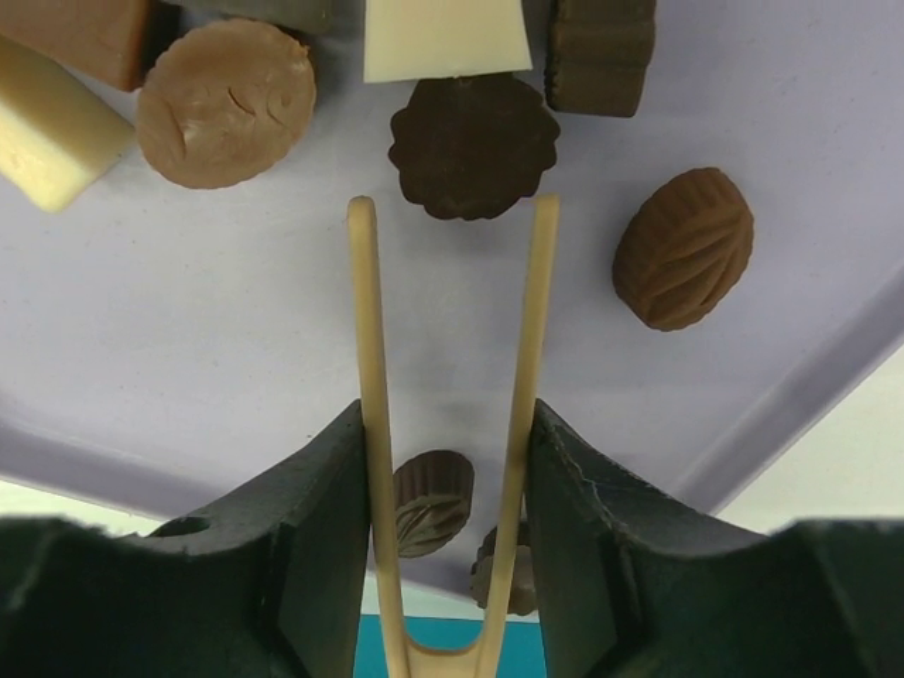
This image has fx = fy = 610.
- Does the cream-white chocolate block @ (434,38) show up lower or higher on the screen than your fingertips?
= higher
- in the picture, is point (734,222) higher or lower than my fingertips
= higher
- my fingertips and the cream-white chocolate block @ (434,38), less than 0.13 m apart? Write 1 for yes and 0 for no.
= 1
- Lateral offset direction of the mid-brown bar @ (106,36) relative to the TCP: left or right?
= left
